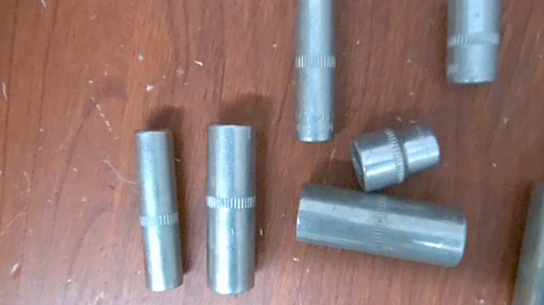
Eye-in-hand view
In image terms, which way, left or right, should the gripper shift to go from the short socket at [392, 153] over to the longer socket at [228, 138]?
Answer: Left.
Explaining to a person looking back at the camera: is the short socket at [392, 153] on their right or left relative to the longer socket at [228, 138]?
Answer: Left.
